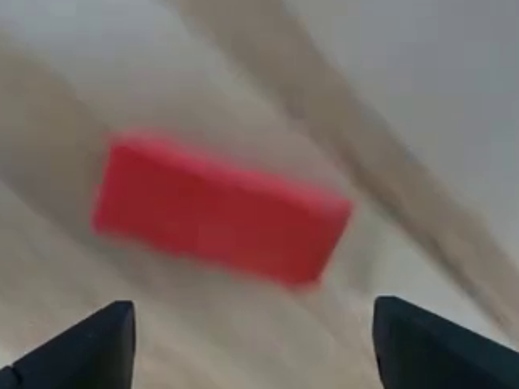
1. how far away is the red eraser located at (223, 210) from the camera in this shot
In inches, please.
About 4.1 in.
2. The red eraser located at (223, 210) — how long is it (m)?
Roughly 0.050 m at its longest.
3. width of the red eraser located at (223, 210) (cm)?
Best guess: 2.3 cm.
